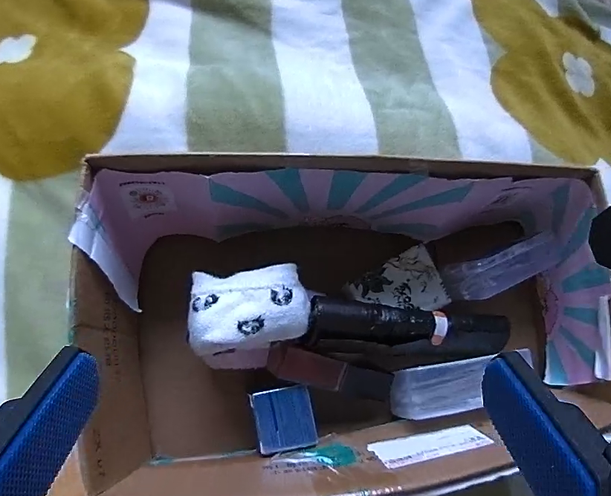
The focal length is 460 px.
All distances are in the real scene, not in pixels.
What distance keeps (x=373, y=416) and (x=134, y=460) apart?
153 mm

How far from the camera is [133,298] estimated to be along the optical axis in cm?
27.4

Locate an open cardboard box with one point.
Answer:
(114, 364)

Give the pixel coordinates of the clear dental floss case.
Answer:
[501, 267]

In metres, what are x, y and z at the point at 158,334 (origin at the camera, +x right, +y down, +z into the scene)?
(-0.097, 0.057, 0.289)

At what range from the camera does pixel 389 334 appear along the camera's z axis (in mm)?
256

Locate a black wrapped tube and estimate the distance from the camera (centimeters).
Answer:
[397,323], 25.7 centimeters

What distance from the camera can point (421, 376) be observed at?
26.8cm

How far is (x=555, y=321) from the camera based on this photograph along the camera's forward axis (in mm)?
296

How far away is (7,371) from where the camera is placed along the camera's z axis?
0.804ft

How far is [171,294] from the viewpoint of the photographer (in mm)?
294

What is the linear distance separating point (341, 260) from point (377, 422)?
111mm

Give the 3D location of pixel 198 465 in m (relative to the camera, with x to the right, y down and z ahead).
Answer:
(-0.062, 0.129, 0.244)

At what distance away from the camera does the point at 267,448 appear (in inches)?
9.95

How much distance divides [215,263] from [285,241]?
4.9cm

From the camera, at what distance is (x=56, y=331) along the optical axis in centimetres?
26.3

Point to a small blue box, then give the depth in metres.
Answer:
(285, 419), 0.259 metres

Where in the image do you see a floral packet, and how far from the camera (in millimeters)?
[401,282], 282 millimeters

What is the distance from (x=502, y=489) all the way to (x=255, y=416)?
0.724 ft
